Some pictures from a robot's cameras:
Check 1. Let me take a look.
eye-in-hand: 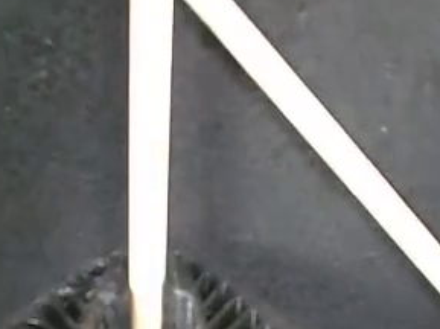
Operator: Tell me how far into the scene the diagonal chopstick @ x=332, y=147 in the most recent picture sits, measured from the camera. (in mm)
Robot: 121
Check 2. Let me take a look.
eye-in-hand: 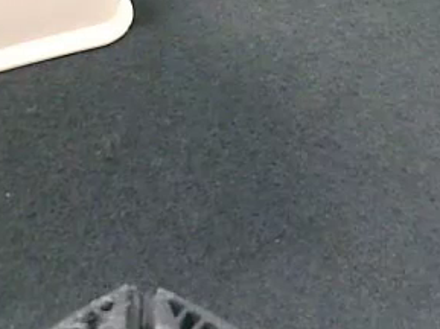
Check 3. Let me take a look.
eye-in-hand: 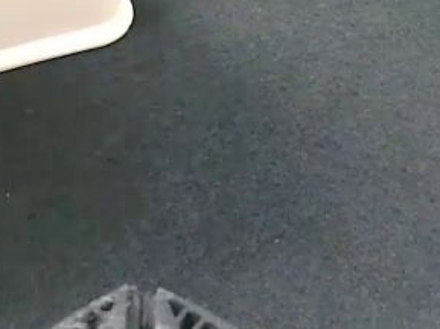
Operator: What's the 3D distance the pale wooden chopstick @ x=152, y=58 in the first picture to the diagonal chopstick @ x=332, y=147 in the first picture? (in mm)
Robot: 34
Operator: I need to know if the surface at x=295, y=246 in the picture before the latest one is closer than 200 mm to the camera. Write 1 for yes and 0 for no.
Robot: 0
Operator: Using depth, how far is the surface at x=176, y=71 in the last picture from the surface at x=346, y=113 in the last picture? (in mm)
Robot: 67
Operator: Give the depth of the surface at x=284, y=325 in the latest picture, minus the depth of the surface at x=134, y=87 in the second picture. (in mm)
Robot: -69
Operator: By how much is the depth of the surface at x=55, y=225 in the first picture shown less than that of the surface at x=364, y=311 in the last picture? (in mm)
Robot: 90
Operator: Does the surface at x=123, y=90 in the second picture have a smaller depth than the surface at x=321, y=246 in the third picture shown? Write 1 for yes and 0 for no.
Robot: 0
